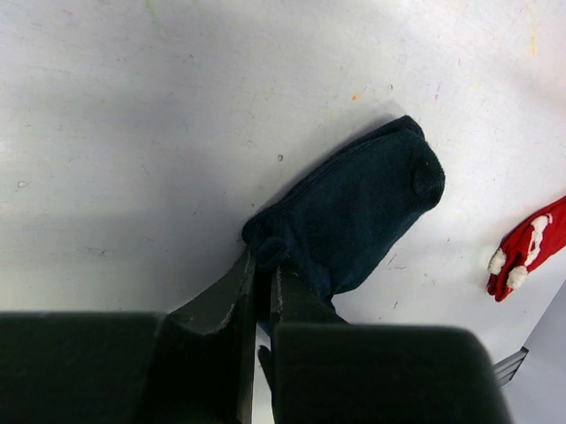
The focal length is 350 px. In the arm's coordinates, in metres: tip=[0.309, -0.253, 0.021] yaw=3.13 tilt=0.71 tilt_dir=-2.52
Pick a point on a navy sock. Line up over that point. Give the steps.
Navy sock: pixel (354, 213)
Going straight down, the gripper lands at: (255, 243)
Gap right in the image ≈ 0.046 m
Gap up in the image ≈ 0.009 m
Image right, in the arm's axes = (cos(yaw), sin(yaw)) = (cos(3.13), sin(3.13)) = (-1.000, 0.012)
Image up, in the arm's axes = (-sin(yaw), cos(yaw)) = (-0.012, -1.000)
Move = gap right × image right + gap up × image up = 0.046 × (-1.000, 0.012) + 0.009 × (-0.012, -1.000) = (-0.046, -0.008) m
New position = tip + move = (0.309, -0.253) + (-0.046, -0.008) = (0.263, -0.261) m
Length of the move = √((-0.046)² + (-0.008)²) = 0.047 m
Lined up to begin with (within 0.02 m)? 0.047 ≥ 0.02, so no
